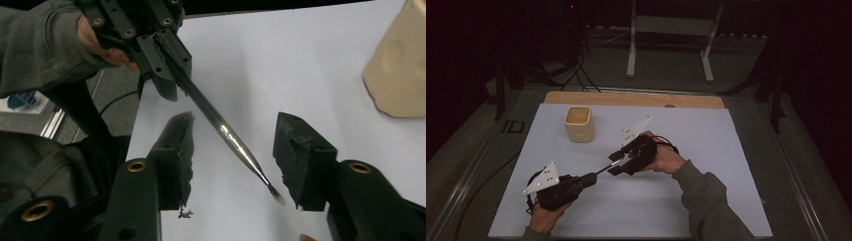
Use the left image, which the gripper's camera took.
Find the distance between the point at 102,86 and the point at 385,75. Measure in m. No need to be exact. Return JSON.
Answer: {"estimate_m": 1.38}
I'm wondering how far the point at 250,118 is from the point at 297,58. Measure in m. No need to be exact. Return JSON.
Answer: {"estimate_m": 0.13}
The point at 102,86: less than 2.4 metres from camera? Return JSON.
Answer: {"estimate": true}
Figure out the depth difference between the point at 269,169 and the closer point at 342,224
Measure in m. No need to be exact. Return JSON.
Answer: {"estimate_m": 0.18}
